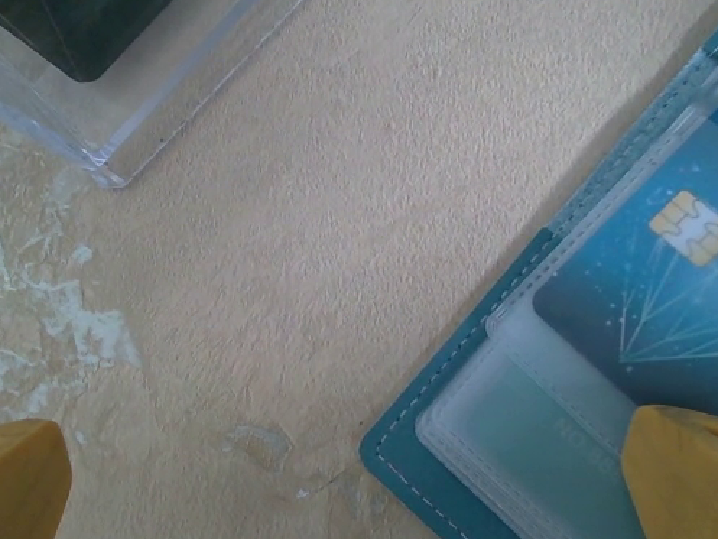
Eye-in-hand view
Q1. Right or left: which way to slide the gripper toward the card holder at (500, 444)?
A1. right

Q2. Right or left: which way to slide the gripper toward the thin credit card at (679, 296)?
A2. right

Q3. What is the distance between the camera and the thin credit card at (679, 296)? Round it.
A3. 9 cm

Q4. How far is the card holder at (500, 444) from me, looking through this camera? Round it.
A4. 10 cm

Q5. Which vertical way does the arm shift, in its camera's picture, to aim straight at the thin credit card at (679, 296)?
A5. up

